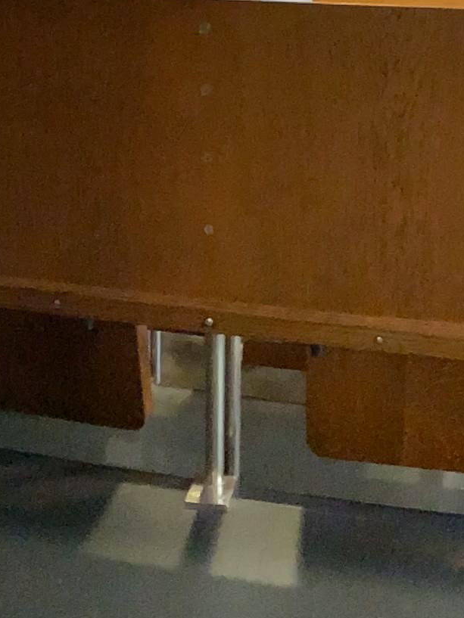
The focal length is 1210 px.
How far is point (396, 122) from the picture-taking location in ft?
4.73

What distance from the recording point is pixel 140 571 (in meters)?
1.52

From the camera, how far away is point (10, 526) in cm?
161

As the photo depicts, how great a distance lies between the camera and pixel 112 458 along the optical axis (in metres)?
2.20

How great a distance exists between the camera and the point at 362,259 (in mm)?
1529

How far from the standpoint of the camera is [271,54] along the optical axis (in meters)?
1.44

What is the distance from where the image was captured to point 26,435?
2081 millimetres

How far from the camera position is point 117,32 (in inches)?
58.2

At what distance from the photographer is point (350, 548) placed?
5.20 feet

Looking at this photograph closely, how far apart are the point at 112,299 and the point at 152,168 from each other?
20cm

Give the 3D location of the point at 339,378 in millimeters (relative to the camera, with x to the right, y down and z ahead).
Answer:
(149, 95, 1710)

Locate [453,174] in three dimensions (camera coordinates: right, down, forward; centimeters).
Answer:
(27, -16, 146)

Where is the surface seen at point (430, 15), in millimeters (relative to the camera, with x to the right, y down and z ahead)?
(232, -341, 1378)
